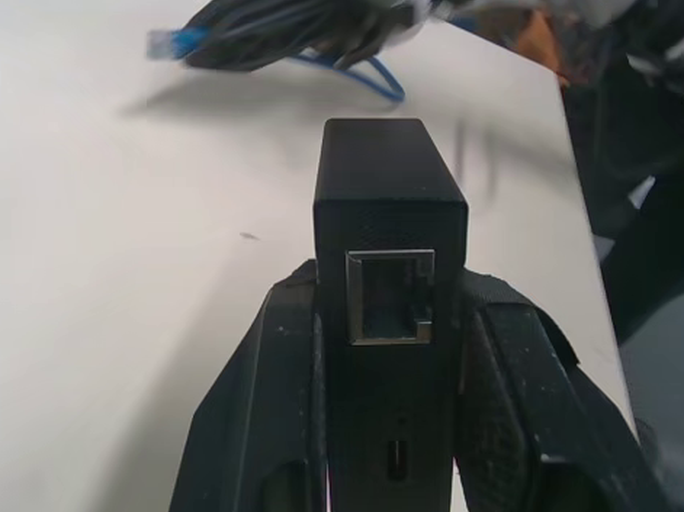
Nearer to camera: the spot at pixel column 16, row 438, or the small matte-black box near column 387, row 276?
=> small matte-black box near column 387, row 276
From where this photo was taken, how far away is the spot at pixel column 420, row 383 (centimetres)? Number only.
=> 8.0
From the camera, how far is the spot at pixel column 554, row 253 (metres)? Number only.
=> 0.305
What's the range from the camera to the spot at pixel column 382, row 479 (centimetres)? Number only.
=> 8.6
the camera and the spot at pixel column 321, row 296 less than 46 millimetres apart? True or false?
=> False
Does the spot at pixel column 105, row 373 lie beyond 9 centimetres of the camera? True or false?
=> True
